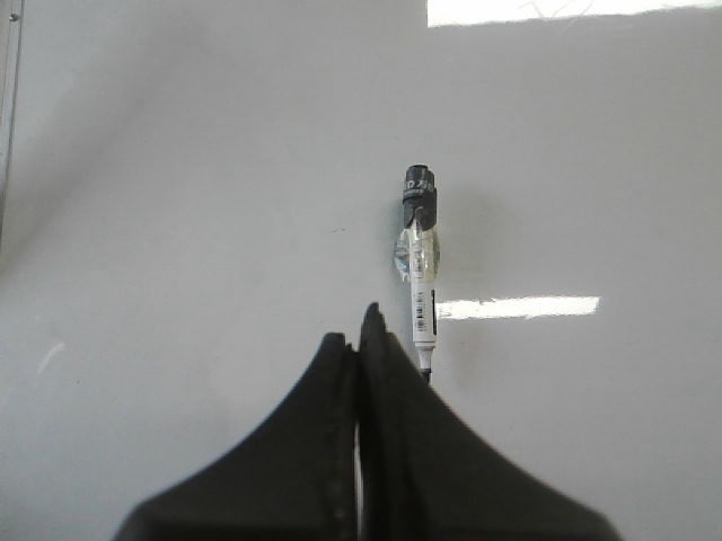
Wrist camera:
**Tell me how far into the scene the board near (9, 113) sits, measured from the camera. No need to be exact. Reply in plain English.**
That's 39 cm.

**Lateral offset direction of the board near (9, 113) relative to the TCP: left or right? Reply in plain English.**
That's left.

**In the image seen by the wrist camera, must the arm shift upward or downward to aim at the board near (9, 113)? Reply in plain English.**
Up from the camera's view.

